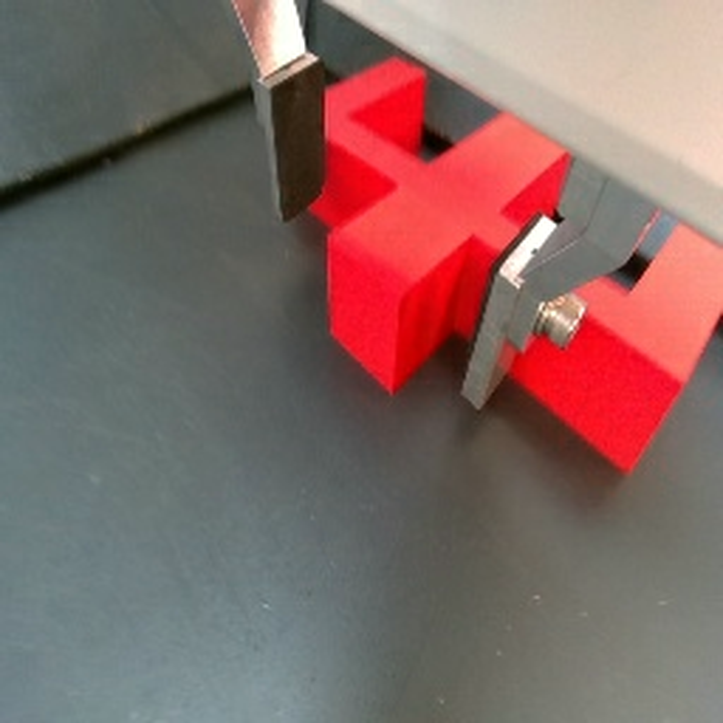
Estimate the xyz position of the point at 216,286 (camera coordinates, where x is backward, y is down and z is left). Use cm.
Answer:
(-17.0, -2.2, 5.3)

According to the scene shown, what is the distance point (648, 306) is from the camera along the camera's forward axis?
123 mm

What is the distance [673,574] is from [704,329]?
0.050 metres

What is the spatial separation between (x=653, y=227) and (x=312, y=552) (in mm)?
156

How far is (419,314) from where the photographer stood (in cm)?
13.5

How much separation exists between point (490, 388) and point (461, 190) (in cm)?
5.4

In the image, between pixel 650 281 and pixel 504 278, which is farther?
pixel 650 281

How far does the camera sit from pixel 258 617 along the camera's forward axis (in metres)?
0.106

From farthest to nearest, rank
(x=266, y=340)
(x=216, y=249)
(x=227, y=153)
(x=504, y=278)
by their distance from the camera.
(x=227, y=153)
(x=216, y=249)
(x=266, y=340)
(x=504, y=278)

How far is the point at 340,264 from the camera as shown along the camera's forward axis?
139 millimetres

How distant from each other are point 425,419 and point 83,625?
9.9 centimetres

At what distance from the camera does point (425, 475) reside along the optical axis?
0.128 meters

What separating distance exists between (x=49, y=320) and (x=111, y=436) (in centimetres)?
5.3

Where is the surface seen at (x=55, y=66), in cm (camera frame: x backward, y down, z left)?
(-20.0, -10.2, 13.6)

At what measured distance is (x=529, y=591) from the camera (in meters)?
0.110

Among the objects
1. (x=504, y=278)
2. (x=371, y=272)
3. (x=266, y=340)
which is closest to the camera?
(x=504, y=278)

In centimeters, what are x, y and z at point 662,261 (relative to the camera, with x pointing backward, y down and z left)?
(-13.4, -2.4, -9.5)

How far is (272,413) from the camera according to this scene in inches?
5.45

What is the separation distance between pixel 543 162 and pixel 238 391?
12.9 cm

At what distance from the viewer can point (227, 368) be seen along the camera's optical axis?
0.484 ft

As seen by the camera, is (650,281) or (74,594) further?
(650,281)

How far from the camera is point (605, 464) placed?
0.130m

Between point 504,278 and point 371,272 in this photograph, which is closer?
point 504,278
